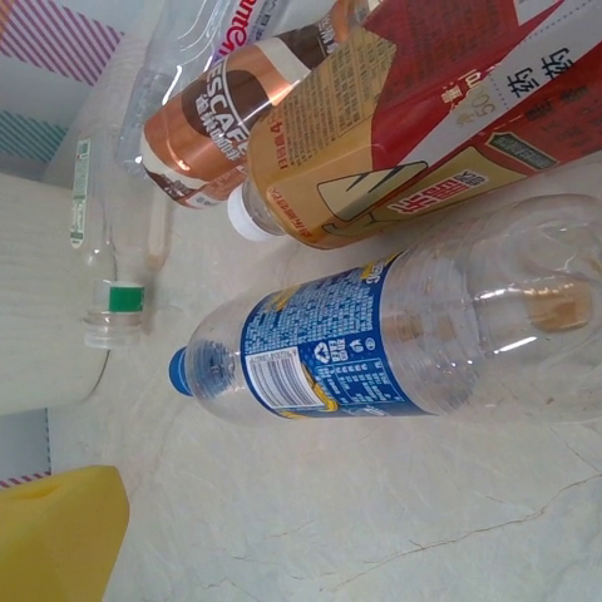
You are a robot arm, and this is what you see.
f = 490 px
[INFO] TCP to the brown label seen at column 211, row 113 along tool axis: 17 cm
[INFO] the brown label seen at column 211, row 113 left/right from fingers: Left: 7 cm
